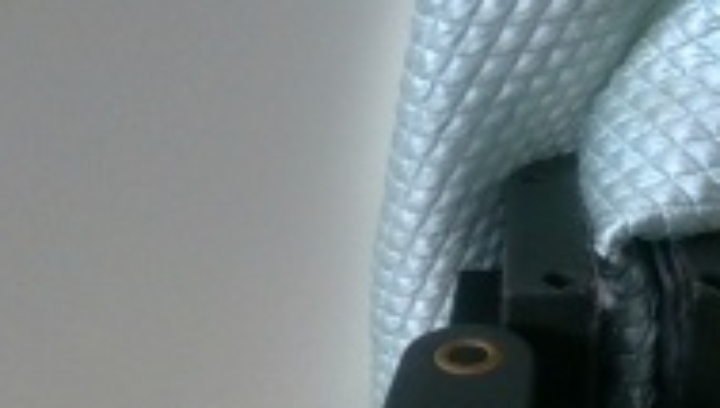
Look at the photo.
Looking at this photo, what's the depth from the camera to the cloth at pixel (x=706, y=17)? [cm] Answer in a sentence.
The distance from the camera to the cloth at pixel (x=706, y=17) is 8.2 cm.

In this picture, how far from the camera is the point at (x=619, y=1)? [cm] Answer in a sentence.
From the lens, the point at (x=619, y=1) is about 8.5 cm away.

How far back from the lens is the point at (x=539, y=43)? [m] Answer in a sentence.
The distance from the camera to the point at (x=539, y=43) is 0.087 m.

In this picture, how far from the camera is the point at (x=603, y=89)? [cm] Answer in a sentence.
Measured from the camera, the point at (x=603, y=89) is 9.1 cm away.

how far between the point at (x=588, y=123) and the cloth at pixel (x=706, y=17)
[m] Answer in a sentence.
A straight line from the point at (x=588, y=123) to the cloth at pixel (x=706, y=17) would be 0.018 m long.

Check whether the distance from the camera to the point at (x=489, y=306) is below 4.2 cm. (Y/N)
N

